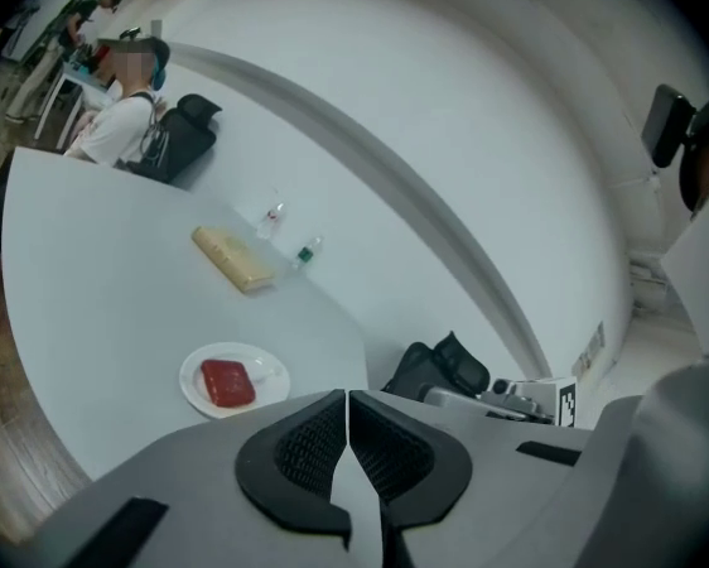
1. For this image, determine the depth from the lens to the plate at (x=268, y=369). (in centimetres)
27.7 centimetres
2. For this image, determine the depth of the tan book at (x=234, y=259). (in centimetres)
41.1 centimetres
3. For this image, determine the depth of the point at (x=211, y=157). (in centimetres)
86.1 centimetres
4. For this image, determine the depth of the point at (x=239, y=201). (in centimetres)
90.9 centimetres
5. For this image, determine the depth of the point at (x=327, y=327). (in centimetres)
64.3 centimetres
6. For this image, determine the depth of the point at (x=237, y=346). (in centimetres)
26.1 centimetres
